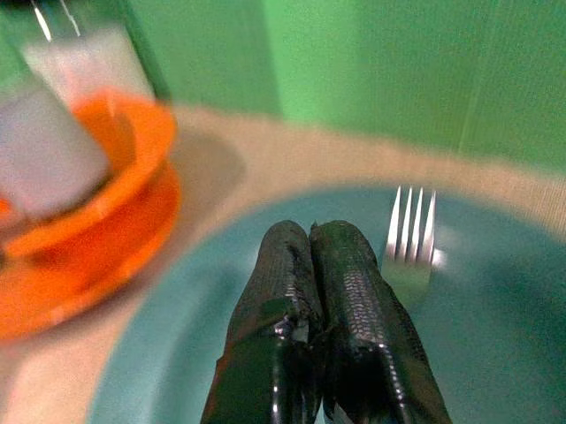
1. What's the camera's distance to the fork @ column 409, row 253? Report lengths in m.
0.170 meters
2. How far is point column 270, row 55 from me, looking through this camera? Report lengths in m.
0.281 meters
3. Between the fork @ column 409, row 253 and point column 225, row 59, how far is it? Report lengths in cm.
23.5 centimeters
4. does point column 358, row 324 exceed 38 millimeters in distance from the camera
Yes
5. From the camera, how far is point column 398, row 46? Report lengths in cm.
21.9 centimeters
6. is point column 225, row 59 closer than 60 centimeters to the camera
Yes
